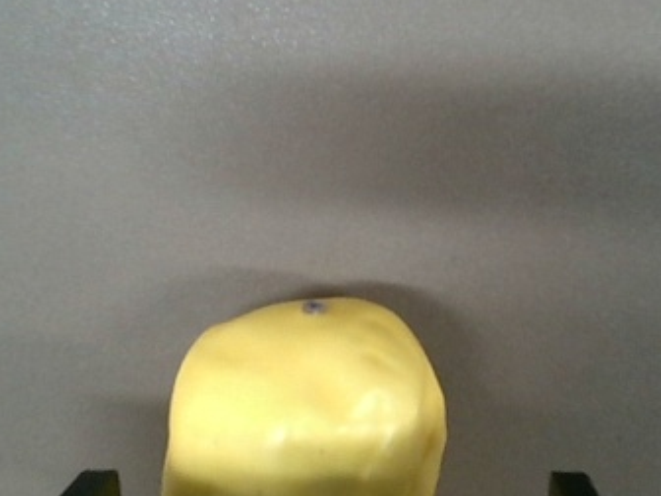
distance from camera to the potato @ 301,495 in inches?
5.7
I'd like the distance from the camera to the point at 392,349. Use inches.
6.1
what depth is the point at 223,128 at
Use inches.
6.7
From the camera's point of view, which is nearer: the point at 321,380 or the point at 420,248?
point at 321,380
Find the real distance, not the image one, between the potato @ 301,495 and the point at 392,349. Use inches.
1.3
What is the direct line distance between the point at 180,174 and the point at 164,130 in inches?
0.4
